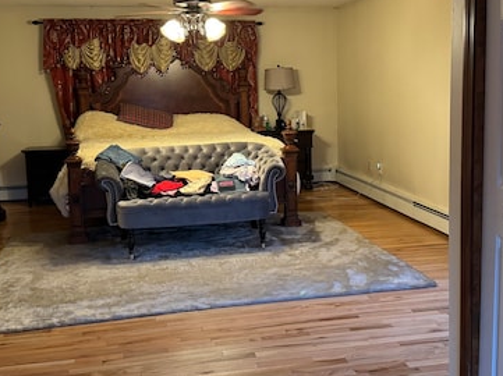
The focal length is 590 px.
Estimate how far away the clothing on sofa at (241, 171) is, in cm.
517.2
